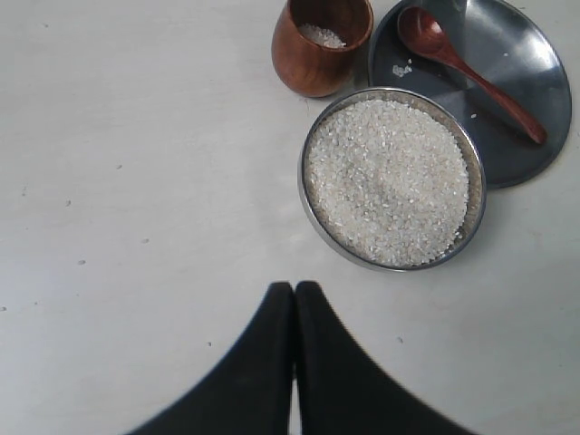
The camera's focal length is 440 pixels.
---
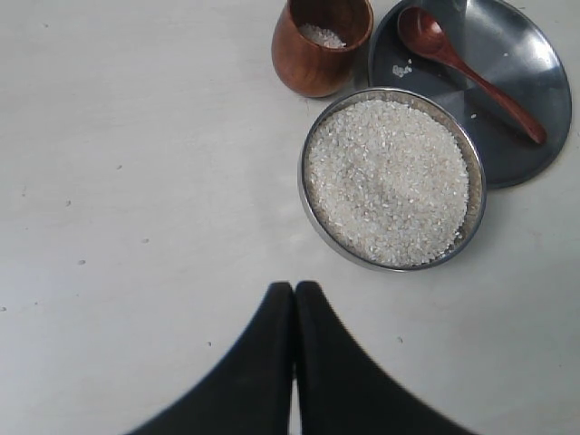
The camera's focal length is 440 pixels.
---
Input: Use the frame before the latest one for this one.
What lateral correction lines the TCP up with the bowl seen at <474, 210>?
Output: Right by 0.132 metres.
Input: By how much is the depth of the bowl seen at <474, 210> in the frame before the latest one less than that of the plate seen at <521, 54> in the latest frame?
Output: 0.119 metres.
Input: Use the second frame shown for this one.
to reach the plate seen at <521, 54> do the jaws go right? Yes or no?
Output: Yes.
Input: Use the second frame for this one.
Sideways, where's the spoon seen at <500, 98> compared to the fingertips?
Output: Right by 0.194 metres.
